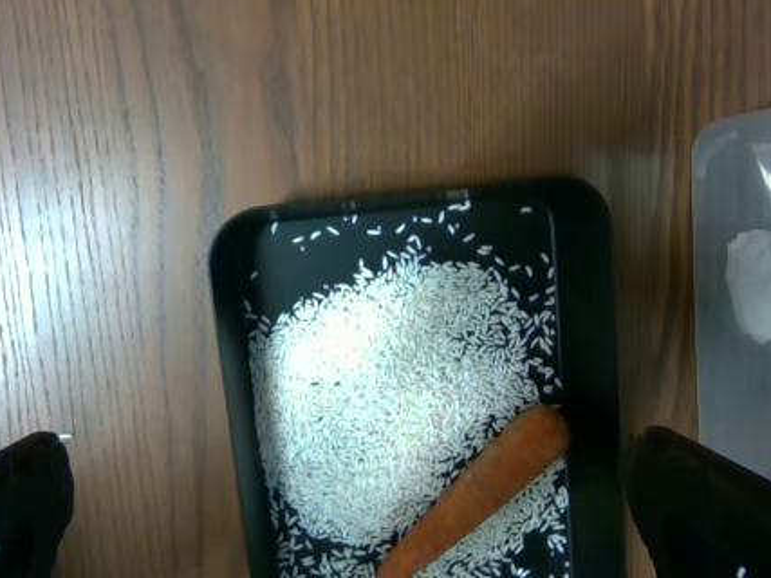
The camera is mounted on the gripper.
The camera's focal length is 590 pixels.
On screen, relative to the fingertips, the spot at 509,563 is lower.
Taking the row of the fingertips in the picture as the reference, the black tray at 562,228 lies above it.
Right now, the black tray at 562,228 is 25 centimetres from the gripper tips.
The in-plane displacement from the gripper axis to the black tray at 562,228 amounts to 11 centimetres right and 5 centimetres down.
